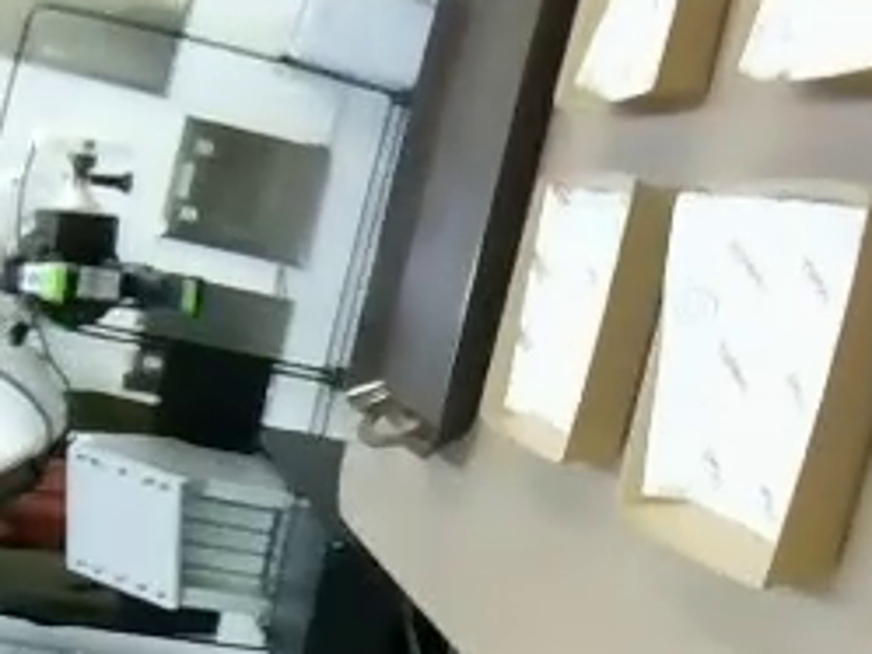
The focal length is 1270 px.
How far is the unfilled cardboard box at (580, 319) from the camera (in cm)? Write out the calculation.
True span ≈ 14.5 cm
Opposite edges: (546, 455), (616, 176)
Apparent span = √((616 − 546)² + (455 − 176)²) = 288 px
Depth = focal length × true span / apparent span = 1270 × 14.5 / 288 = 63.9 cm
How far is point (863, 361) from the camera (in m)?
0.432
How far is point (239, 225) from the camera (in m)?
4.105
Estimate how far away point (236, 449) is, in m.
2.413
